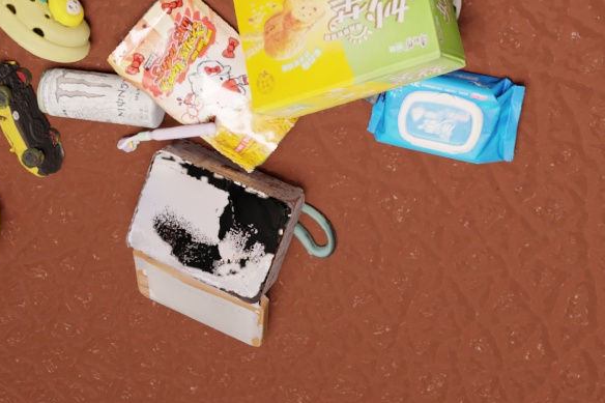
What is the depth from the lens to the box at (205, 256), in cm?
113.2
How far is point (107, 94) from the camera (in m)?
1.099
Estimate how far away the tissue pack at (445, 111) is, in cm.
101.5
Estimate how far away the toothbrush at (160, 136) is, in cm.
109.2
